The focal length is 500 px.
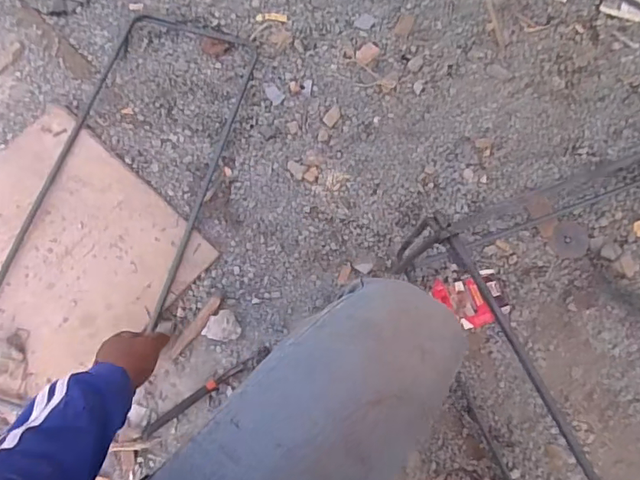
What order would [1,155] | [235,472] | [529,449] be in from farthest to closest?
[1,155]
[529,449]
[235,472]

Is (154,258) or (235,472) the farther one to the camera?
(154,258)

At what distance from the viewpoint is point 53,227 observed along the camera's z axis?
2.709ft

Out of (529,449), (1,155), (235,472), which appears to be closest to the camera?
(235,472)

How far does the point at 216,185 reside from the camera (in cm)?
86.5

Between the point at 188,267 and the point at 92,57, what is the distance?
454mm

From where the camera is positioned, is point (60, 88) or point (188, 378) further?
point (60, 88)

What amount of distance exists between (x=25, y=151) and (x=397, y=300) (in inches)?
29.34

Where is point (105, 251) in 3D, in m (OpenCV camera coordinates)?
(-0.351, 0.019, 0.820)

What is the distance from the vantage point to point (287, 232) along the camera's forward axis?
2.779 feet

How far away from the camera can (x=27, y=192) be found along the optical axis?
2.761 feet

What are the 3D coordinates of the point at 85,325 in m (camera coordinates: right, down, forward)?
(-0.367, 0.135, 0.783)

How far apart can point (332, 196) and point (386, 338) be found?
0.458 meters

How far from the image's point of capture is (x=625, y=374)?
799 millimetres

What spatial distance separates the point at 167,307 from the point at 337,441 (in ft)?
1.519

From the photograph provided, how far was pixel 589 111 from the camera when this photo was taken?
2.981 feet

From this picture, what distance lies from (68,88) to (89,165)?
16.9cm

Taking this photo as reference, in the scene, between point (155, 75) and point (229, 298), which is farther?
point (155, 75)

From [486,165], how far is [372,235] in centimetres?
23.6

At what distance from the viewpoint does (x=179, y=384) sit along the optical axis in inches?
30.70

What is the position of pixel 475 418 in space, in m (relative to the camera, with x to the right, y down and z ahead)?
(0.240, 0.275, 0.771)

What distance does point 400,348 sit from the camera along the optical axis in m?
0.437

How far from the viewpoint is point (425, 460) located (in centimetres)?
75.8
